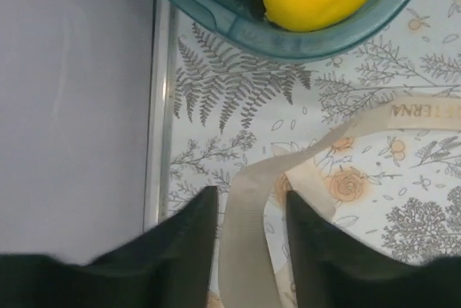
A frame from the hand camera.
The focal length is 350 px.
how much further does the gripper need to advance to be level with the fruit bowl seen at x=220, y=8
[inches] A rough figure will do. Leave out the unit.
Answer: 5
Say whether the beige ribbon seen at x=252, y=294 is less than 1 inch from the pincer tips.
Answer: no
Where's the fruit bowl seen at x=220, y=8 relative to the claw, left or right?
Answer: left
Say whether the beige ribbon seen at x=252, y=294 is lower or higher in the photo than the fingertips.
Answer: lower
